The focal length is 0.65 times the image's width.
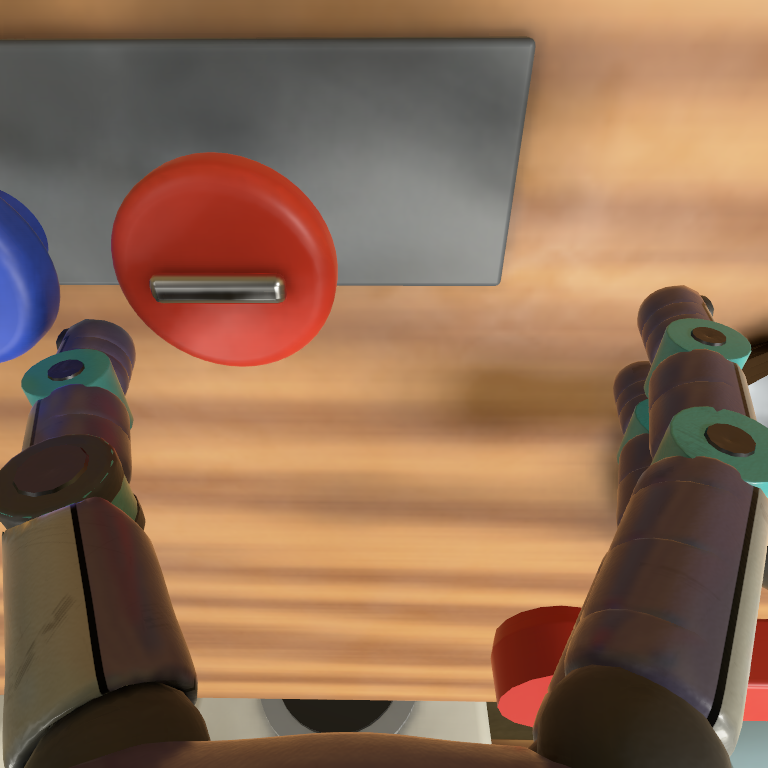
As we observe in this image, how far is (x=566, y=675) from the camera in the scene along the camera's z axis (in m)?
0.06

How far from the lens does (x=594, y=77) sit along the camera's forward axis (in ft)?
0.46

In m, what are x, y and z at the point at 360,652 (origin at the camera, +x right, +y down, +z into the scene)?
(-0.016, 0.182, 0.347)

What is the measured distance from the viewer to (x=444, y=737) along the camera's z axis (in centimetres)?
117.0

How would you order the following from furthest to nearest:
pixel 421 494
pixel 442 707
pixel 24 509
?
pixel 442 707
pixel 421 494
pixel 24 509

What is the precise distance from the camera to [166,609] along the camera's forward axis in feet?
0.21

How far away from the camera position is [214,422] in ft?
0.72

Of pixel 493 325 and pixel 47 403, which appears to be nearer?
pixel 47 403

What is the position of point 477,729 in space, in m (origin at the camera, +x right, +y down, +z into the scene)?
(0.215, 0.796, 1.182)

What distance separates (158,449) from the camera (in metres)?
0.23

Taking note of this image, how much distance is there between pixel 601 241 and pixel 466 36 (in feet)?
0.24

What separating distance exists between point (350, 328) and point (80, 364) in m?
0.10

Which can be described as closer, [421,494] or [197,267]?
[197,267]

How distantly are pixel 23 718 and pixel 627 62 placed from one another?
17.8cm

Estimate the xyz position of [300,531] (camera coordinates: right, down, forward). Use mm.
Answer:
(-43, 76, 265)

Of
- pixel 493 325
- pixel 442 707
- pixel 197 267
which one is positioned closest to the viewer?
pixel 197 267

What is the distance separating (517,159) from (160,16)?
4.01 inches

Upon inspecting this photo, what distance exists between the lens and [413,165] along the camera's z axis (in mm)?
149

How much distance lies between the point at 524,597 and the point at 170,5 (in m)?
0.31

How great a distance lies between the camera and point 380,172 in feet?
0.49

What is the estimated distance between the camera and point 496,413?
8.41 inches

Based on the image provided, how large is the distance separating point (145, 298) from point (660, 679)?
0.10 metres

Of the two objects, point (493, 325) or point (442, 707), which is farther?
point (442, 707)
